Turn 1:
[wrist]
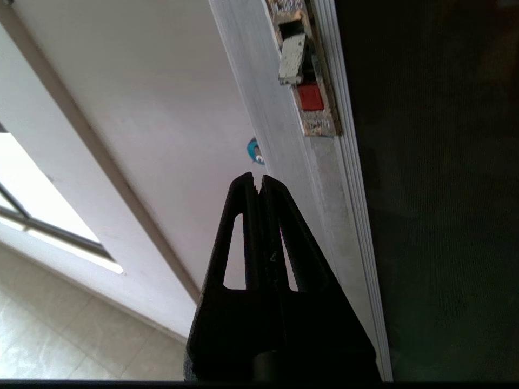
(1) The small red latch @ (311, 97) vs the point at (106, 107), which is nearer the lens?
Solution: the small red latch @ (311, 97)
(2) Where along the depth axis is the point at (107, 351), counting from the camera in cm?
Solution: 183.1 centimetres
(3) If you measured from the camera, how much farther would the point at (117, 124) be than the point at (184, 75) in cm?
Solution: 20.3 centimetres
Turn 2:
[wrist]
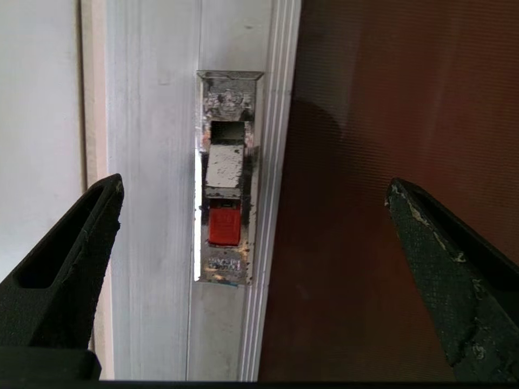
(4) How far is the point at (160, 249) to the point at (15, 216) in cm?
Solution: 33.0 centimetres
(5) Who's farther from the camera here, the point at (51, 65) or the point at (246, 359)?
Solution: the point at (51, 65)
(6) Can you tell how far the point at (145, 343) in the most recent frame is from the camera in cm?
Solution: 16.1 centimetres
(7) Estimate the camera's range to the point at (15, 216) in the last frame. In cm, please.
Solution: 38.5 centimetres
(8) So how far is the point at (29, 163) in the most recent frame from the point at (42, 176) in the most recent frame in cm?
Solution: 1.9 centimetres
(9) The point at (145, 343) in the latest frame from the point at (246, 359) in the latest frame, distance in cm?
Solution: 4.7 centimetres
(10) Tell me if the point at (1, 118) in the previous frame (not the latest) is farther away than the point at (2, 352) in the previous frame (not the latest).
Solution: no
